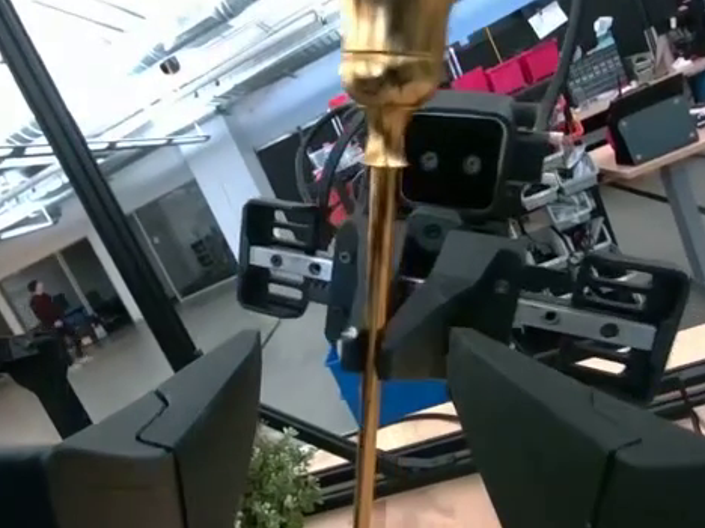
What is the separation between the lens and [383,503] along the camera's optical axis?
0.70 meters

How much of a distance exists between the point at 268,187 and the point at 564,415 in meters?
5.46

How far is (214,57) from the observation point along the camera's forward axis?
15.505ft

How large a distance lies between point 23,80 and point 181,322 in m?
0.38

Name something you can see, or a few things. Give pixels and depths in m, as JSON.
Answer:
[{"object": "stem", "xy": [378, 292], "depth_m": 0.136}]

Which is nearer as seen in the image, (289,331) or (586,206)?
(586,206)

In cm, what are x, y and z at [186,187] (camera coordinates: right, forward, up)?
(-186.8, 532.4, 85.9)

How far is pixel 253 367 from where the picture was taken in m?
0.09

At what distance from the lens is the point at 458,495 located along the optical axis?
654mm

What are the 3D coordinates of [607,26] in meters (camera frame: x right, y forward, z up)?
(2.081, 4.211, 1.954)

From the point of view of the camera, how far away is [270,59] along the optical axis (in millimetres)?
5033

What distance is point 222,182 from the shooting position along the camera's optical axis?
537.8 cm

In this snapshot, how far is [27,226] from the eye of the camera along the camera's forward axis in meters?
4.66

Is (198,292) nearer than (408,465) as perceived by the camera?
No

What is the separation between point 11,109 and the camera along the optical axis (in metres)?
3.51

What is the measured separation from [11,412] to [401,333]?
5.55m

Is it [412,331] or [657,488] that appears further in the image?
[412,331]
